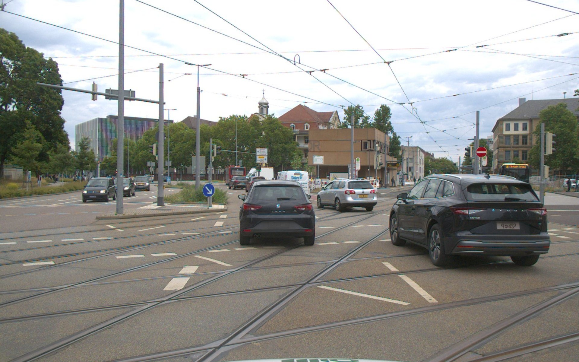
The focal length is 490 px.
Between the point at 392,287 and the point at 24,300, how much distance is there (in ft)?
15.8

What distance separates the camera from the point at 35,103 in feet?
220

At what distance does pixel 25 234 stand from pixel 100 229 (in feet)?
6.46

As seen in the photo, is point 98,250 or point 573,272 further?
point 98,250

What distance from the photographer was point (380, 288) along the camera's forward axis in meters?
6.76

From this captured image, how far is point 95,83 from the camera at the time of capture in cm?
2562

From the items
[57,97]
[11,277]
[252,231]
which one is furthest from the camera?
[57,97]

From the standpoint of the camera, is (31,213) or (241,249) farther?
(31,213)

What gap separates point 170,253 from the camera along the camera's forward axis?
31.7 ft

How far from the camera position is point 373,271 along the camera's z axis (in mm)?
7986

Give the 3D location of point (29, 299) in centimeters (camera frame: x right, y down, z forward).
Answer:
(-334, 146, 615)

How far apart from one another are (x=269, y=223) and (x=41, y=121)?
61.7 m

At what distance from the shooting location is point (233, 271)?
793 centimetres

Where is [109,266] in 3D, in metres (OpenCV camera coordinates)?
(-3.15, 1.44, 8.30)

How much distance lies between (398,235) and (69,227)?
9791 mm

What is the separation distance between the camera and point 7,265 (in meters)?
8.38

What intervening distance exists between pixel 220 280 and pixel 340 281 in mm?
1786

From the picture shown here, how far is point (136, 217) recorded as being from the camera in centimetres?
1791

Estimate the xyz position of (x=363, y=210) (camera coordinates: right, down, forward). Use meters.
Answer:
(3.28, 1.44, 22.98)

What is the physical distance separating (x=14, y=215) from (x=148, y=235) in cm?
1142

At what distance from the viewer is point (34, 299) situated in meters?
6.15

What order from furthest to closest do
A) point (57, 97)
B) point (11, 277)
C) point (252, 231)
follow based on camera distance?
point (57, 97), point (252, 231), point (11, 277)
